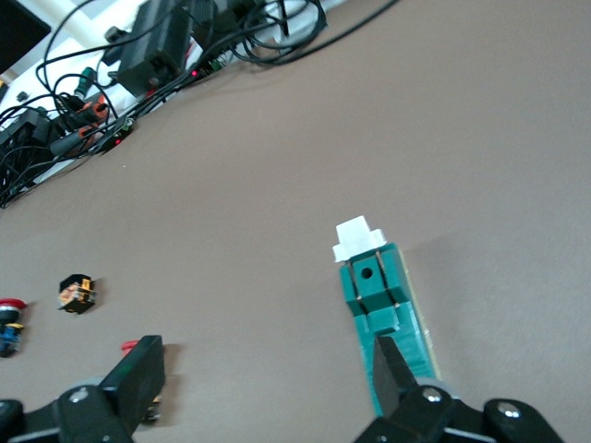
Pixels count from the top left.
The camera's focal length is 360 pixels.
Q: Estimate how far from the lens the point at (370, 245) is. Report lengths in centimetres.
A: 25.4 centimetres
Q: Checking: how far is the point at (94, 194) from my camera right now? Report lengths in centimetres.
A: 60.3 centimetres
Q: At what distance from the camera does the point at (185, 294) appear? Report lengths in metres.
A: 0.397 metres
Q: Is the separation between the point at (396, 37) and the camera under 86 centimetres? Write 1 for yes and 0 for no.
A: 1
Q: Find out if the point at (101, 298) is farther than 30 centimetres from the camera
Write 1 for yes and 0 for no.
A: 1
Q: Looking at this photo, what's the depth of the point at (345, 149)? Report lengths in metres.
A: 0.377 metres
